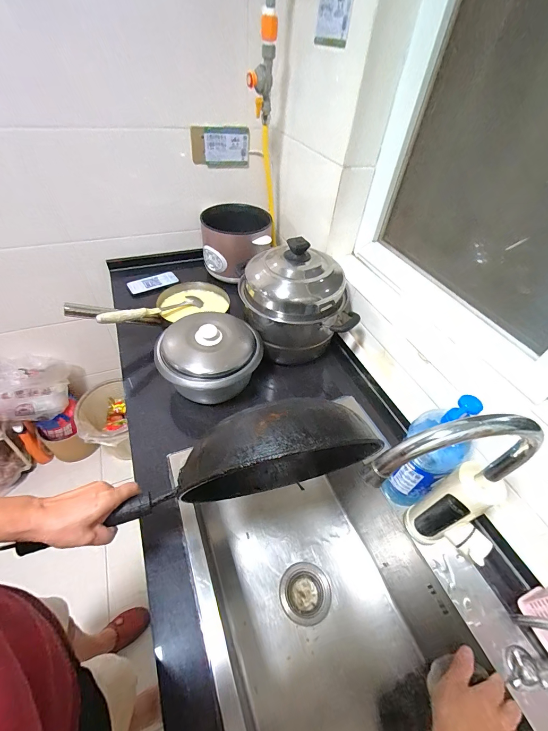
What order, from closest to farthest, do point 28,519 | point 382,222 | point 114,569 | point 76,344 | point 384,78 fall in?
point 28,519
point 384,78
point 382,222
point 114,569
point 76,344

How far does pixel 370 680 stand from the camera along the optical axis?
0.58 meters

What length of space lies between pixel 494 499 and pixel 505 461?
0.07m

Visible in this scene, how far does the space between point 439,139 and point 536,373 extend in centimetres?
50.6

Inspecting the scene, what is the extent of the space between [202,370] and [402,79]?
0.71m

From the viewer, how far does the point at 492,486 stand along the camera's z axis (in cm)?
41.8

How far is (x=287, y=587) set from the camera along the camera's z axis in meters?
0.67

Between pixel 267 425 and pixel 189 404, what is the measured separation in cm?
37.8

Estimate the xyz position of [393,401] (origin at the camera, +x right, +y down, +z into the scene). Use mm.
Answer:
(270, 82, 699)

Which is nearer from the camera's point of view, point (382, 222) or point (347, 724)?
point (347, 724)

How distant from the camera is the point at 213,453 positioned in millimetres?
397

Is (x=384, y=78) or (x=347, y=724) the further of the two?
(x=384, y=78)

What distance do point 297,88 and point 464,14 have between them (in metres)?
0.40

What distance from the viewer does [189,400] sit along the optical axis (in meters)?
0.71

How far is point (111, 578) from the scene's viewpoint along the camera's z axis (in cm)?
102.5

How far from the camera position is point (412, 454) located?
1.017 feet

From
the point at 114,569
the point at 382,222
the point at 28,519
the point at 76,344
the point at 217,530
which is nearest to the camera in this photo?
the point at 28,519

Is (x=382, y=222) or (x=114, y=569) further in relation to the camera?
(x=114, y=569)

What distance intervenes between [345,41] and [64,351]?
1476 millimetres

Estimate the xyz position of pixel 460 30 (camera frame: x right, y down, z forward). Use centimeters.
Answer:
(32.6, -58.4, 54.1)

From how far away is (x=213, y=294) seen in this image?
907 millimetres

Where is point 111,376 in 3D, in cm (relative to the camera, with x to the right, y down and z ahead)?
(-68.5, 4.6, 131.0)

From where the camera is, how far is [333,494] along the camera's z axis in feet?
2.58
